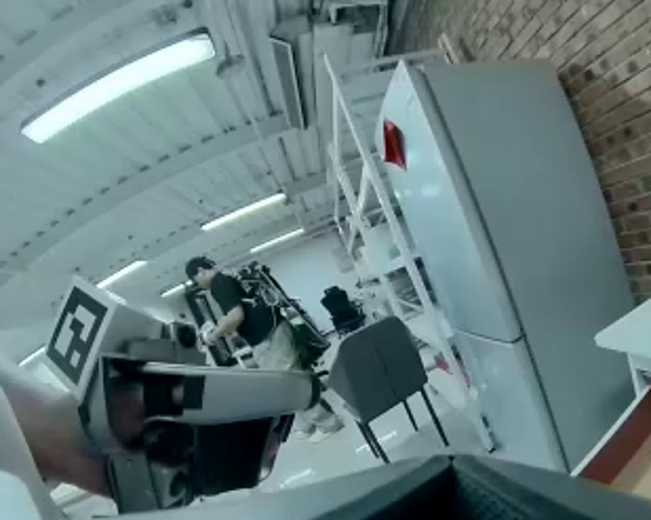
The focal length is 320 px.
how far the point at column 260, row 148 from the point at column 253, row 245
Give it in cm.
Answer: 137.0 cm
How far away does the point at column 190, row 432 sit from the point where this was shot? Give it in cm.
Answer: 19.6 cm
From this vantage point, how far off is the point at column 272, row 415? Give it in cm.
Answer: 19.1 cm
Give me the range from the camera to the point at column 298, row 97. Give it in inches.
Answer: 116.4 in
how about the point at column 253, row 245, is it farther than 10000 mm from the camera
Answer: no
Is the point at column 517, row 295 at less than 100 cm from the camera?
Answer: yes
